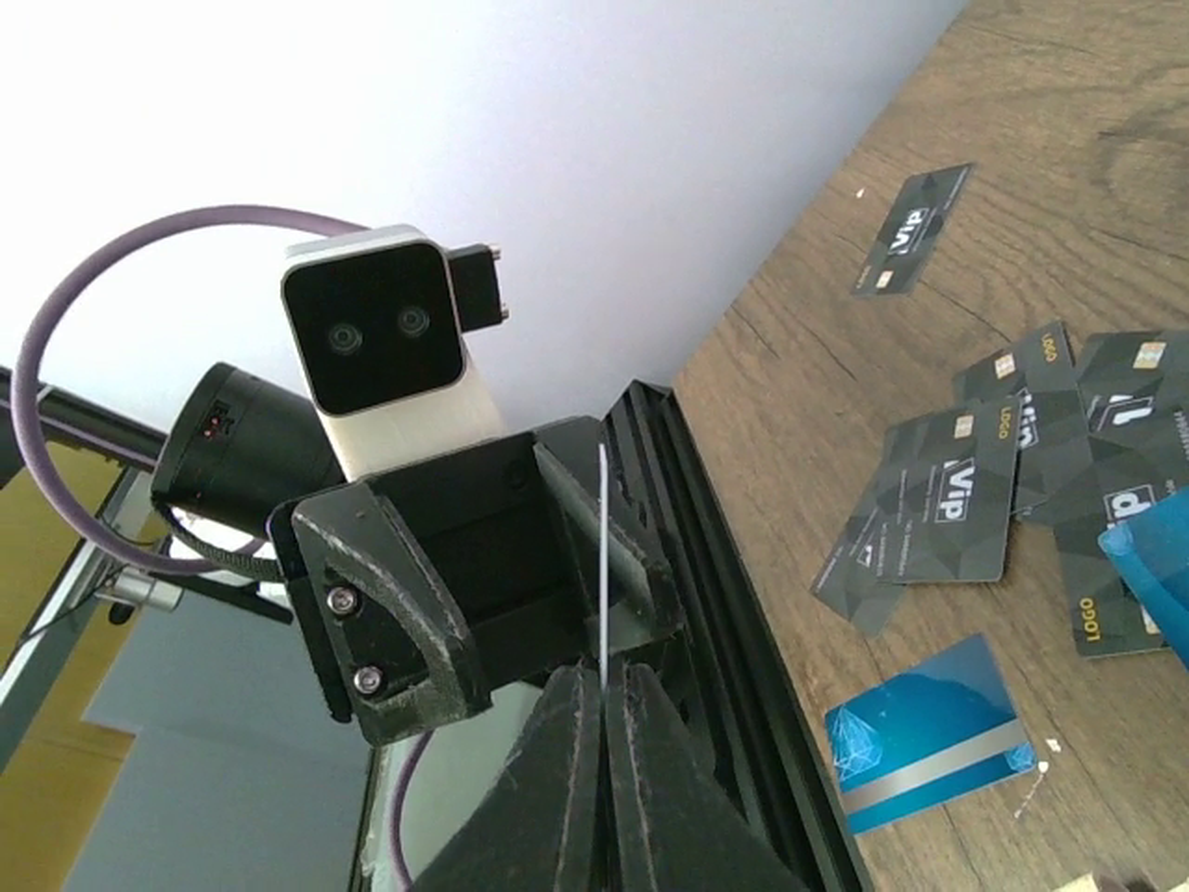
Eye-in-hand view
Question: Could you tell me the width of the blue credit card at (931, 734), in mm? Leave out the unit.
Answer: 52

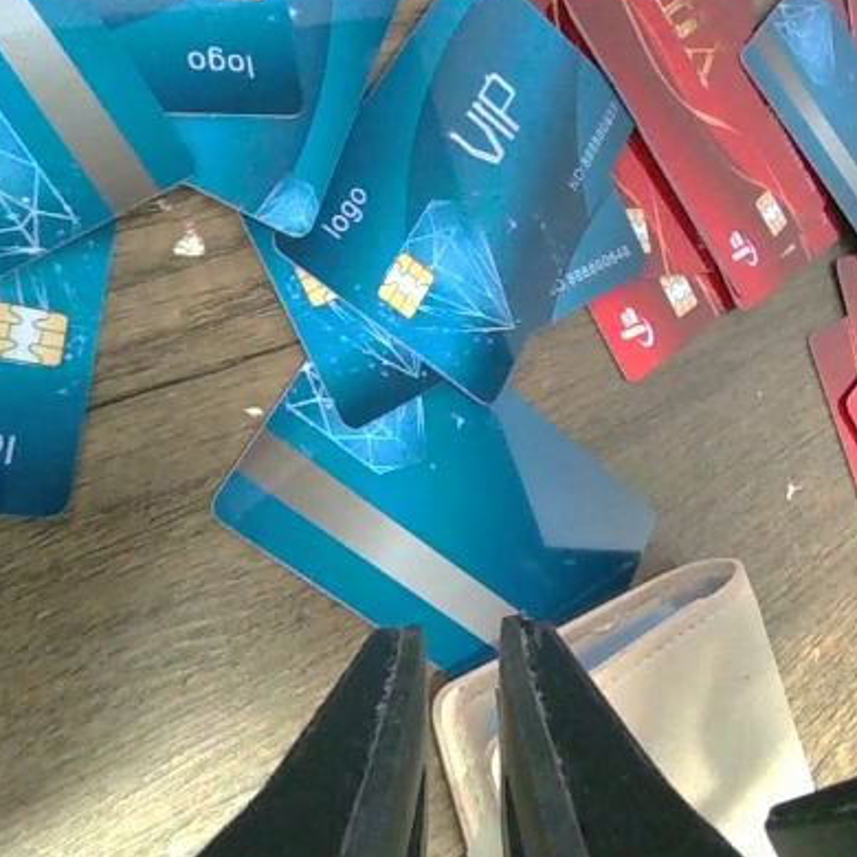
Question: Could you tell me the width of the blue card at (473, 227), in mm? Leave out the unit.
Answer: 69

